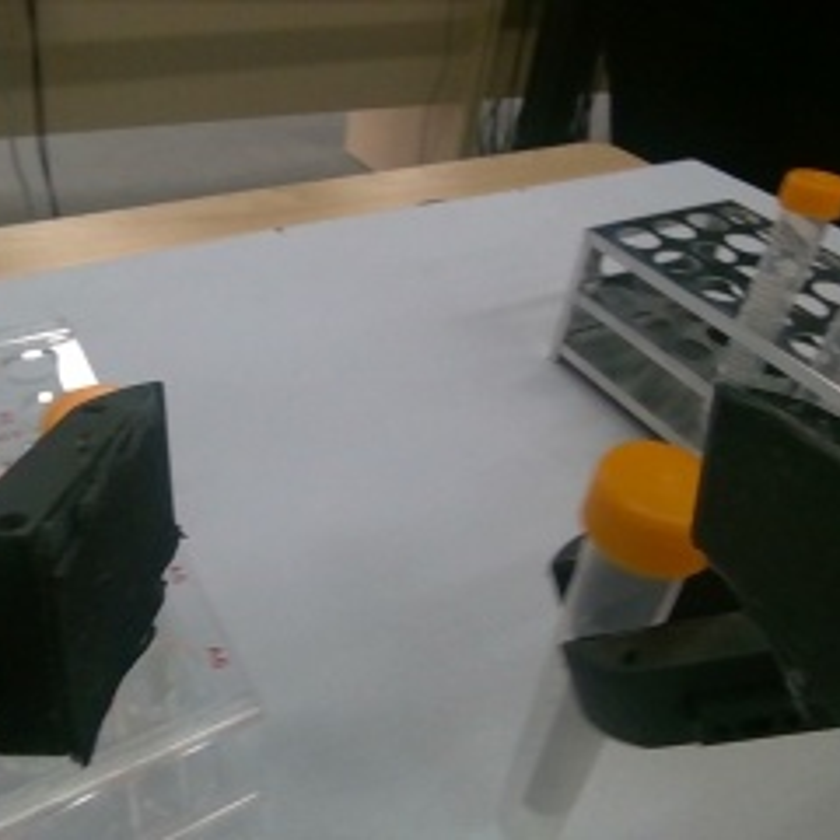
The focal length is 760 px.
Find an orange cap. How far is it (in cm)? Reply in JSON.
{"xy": [642, 491], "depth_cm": 11.4}
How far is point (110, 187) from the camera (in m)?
2.013
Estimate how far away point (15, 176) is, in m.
1.578
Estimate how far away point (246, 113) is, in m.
1.605
